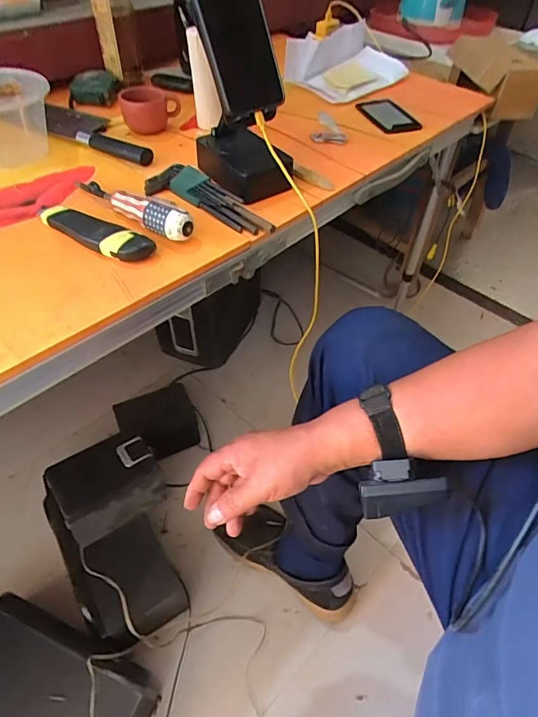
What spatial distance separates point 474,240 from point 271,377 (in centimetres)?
79.4

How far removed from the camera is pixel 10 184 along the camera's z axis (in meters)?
0.558

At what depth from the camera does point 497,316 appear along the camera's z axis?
1201 mm

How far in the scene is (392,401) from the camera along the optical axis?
1.222 ft

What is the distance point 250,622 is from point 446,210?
2.869 ft

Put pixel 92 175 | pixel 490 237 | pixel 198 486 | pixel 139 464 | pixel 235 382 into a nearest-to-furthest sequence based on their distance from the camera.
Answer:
pixel 198 486
pixel 92 175
pixel 139 464
pixel 235 382
pixel 490 237

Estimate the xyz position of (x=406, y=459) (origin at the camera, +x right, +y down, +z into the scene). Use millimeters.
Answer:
(111, 81, 360)

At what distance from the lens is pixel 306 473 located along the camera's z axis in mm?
380

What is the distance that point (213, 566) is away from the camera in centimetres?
76.3

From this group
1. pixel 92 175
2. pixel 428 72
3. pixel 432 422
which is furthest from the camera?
pixel 428 72

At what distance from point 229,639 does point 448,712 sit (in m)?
0.495

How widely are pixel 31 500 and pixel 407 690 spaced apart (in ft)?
2.296

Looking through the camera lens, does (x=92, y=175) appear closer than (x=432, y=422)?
No

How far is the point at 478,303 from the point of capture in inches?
47.51

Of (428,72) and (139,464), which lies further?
(428,72)

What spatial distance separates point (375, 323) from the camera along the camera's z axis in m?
0.463

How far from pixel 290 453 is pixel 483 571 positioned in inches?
7.32

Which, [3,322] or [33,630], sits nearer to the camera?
[3,322]

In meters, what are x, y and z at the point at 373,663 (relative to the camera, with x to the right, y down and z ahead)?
(0.158, 0.463, 0.676)

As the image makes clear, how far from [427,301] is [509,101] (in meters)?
0.522

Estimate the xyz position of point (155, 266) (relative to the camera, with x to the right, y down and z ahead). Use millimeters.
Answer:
(-115, -94, 452)

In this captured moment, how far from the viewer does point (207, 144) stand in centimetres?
56.5

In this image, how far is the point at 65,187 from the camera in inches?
21.35
